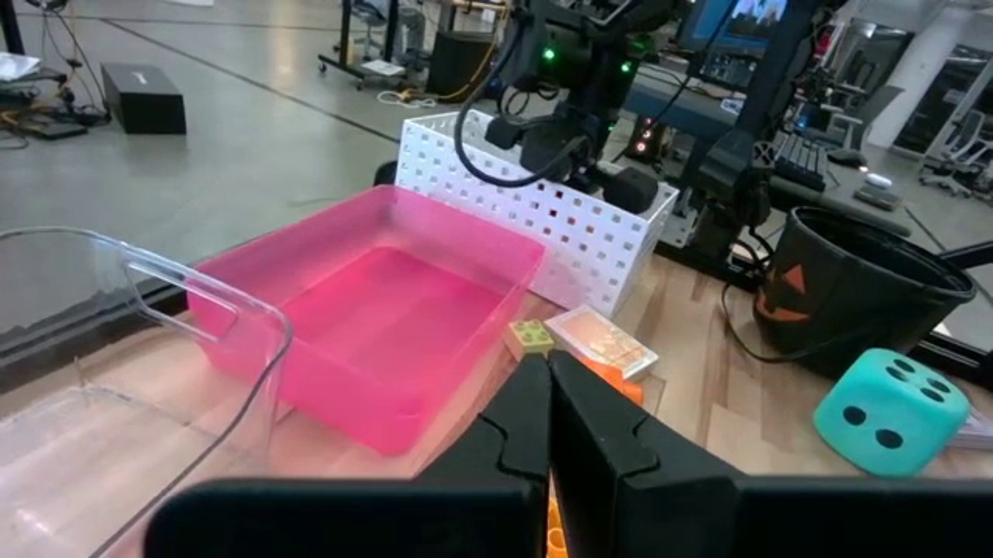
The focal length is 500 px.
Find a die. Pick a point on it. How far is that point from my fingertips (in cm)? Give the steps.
Where the fingertips would meet: pixel (547, 371), depth ~ 11.0 cm
Die: pixel (891, 413), depth ~ 39.9 cm
Forward = object depth - fingertip depth = 39.9 - 11.0 = 28.9 cm
Right of the fingertips ~ 30.4 cm
Down from the fingertips ~ 8.5 cm
Distance = sqrt(forward**2 + right**2 + down**2) = sqrt(28.9**2 + 30.4**2 + 8.5**2) = 42.8 cm
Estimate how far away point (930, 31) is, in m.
3.897
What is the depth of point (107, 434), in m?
0.292
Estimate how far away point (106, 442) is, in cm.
28.8
